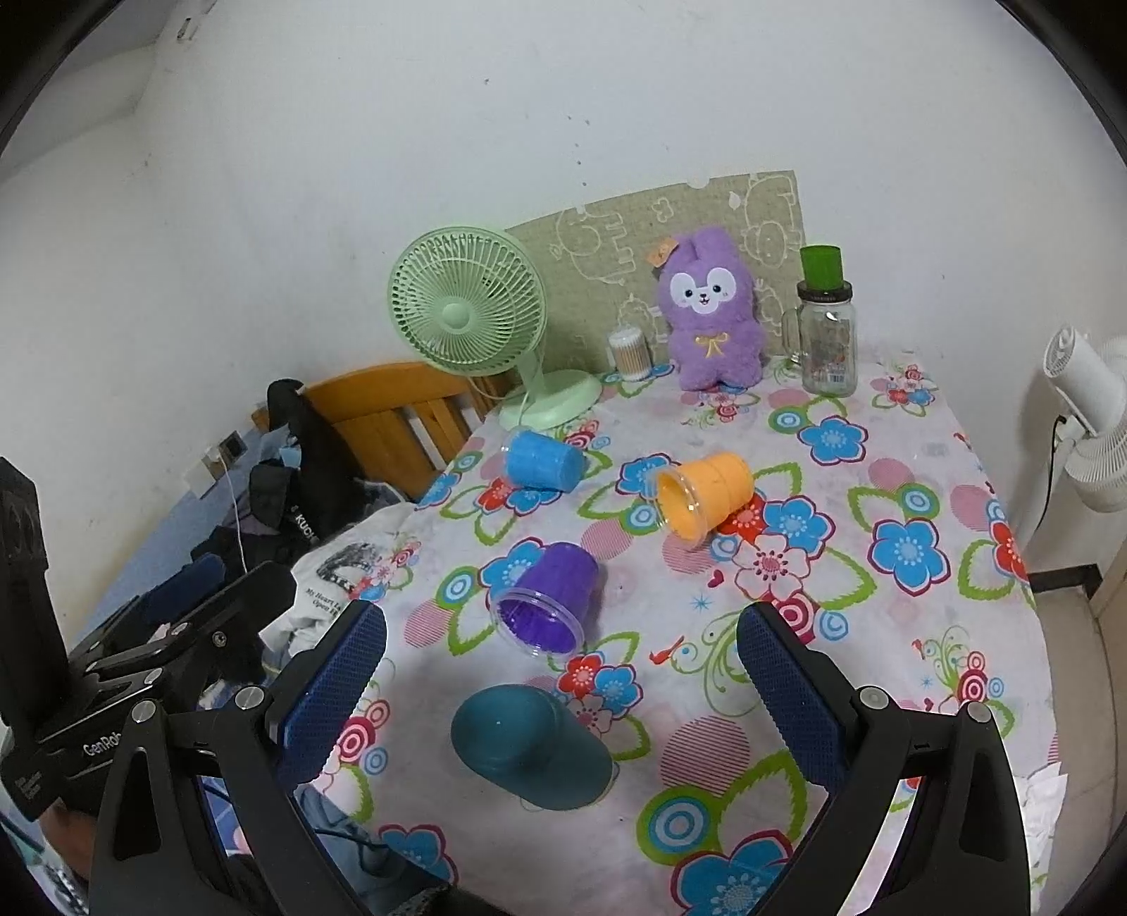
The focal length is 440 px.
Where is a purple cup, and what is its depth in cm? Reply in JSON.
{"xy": [549, 599], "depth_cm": 29.7}
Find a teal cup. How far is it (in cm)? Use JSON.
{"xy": [528, 747], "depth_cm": 17.6}
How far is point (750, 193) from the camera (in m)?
0.46
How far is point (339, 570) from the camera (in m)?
0.66
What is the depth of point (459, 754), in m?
0.18
